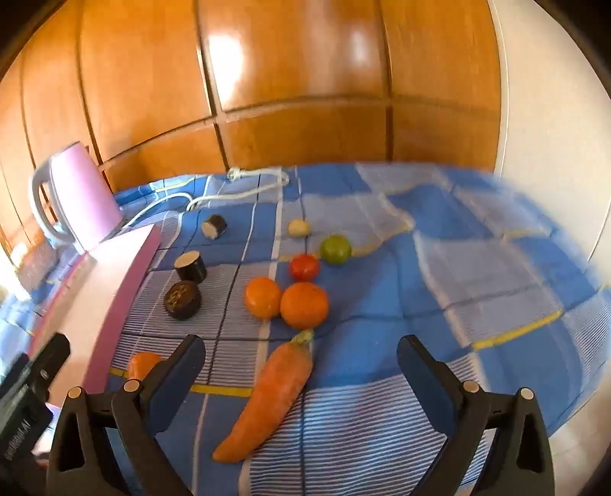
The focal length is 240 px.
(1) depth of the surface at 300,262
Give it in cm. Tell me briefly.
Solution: About 22.7cm from the camera.
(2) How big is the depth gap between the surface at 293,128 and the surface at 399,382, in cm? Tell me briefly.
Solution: 31.7cm more distance.
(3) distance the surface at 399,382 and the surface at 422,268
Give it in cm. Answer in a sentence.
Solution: They're about 13.0cm apart.
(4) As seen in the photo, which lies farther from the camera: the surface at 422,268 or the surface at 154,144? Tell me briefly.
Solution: Probably the surface at 154,144.
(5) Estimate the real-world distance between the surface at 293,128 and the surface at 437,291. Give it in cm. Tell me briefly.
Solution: Looks like 44.1cm.
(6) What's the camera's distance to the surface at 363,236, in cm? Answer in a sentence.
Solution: It's roughly 28.2cm from the lens.
